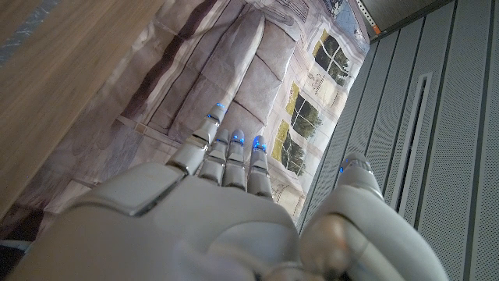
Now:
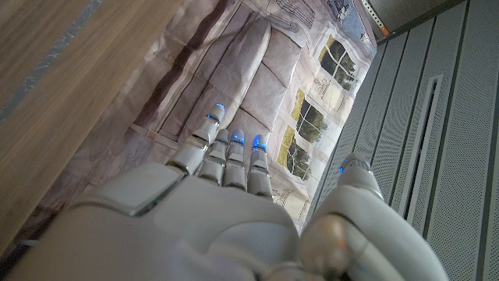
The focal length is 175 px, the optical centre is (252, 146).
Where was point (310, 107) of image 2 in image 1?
[305, 102]
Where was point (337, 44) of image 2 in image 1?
[331, 39]
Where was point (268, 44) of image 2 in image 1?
[262, 37]
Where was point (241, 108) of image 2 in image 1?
[234, 100]
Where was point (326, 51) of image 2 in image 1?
[320, 46]
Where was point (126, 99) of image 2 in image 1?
[113, 89]
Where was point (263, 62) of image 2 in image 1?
[257, 55]
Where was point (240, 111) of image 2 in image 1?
[233, 104]
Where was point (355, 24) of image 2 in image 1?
[349, 20]
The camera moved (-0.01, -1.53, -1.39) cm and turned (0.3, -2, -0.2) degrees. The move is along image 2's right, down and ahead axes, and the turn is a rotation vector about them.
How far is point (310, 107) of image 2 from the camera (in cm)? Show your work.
In image 1: (305, 102)
Lens distortion: small
With the camera's turn undone = (305, 102) rotated by (-0.3, 2, 0.2) degrees = (312, 103)
Shift in y = 103 - 107 = -4 px, too small to triangulate
Estimated depth ~ 82.4 cm
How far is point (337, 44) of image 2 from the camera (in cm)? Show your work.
In image 1: (331, 39)
Lens distortion: small, but non-square pixels can throw off triangulation
Estimated depth ~ 88.8 cm
